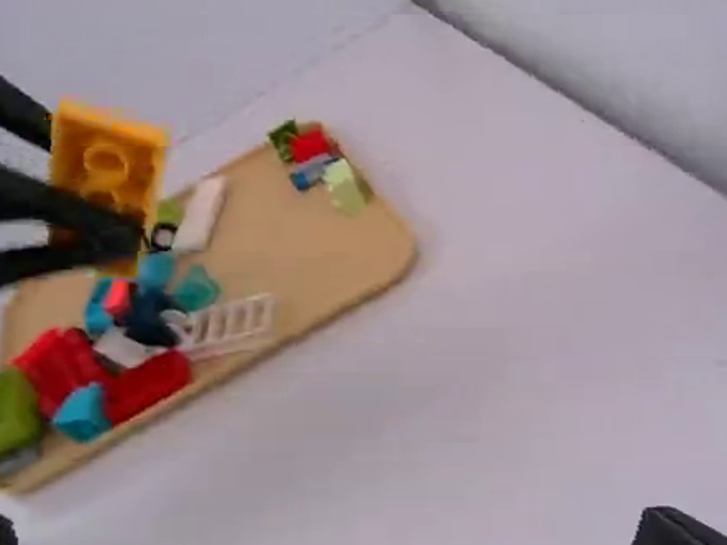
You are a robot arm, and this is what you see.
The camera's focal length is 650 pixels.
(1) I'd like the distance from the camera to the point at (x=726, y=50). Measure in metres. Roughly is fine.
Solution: It's roughly 0.40 metres from the lens.
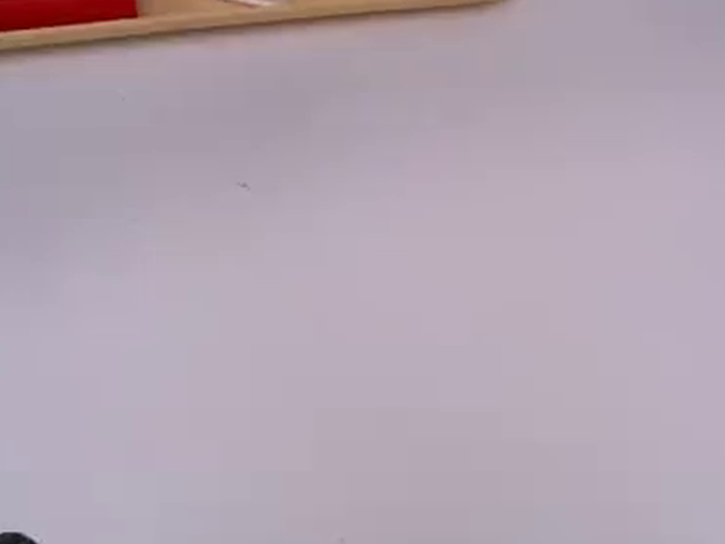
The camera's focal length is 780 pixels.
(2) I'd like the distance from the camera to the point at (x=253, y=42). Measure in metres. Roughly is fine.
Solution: It's roughly 0.39 metres from the lens.
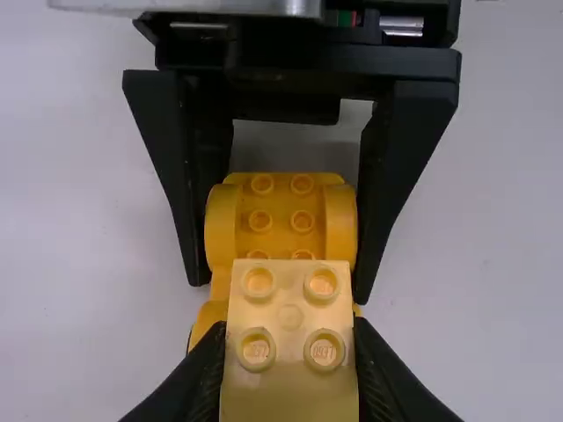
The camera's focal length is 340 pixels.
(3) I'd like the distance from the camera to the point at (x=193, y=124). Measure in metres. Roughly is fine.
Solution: It's roughly 0.12 metres from the lens.
